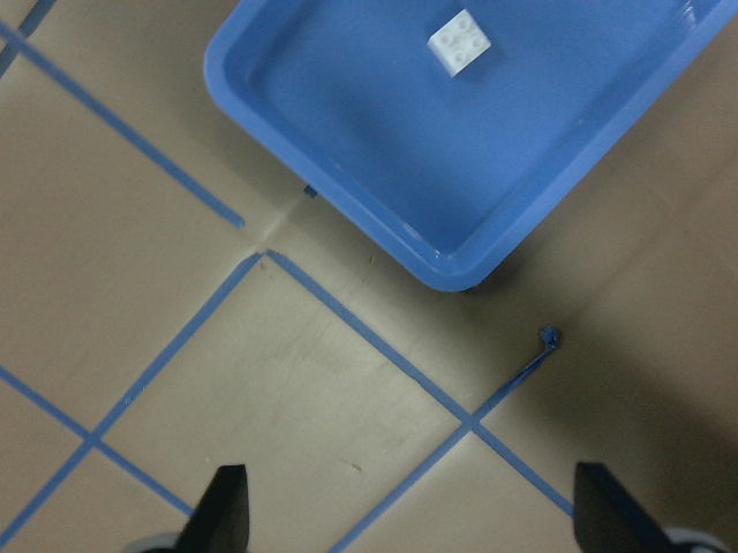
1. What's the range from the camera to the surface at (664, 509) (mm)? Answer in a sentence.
The estimated depth of the surface at (664, 509) from the camera is 514 mm.
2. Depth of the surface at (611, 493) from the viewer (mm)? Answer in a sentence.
Along the camera's viewing axis, the surface at (611, 493) is 126 mm out.
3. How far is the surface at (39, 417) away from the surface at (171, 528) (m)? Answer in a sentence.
Measured in 3D, the distance from the surface at (39, 417) to the surface at (171, 528) is 0.169 m.
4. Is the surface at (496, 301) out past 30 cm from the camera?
Yes.
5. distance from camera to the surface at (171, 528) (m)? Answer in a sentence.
The surface at (171, 528) lies at roughly 0.542 m from the camera.
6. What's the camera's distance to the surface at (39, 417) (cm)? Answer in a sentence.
The depth of the surface at (39, 417) is 51.3 cm.
